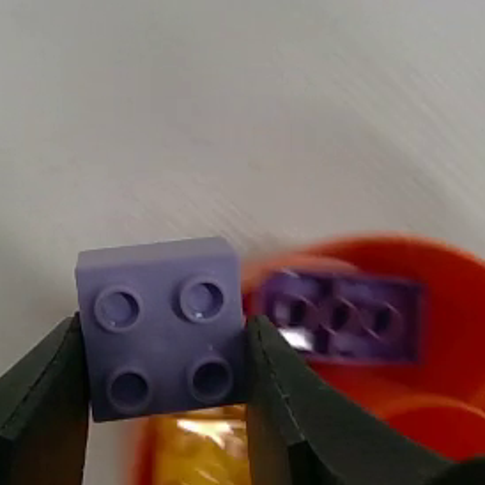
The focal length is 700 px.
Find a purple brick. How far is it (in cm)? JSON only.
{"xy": [161, 303], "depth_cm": 13.3}
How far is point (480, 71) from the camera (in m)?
0.318
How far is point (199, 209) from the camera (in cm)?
29.0
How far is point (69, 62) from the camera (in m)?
0.284
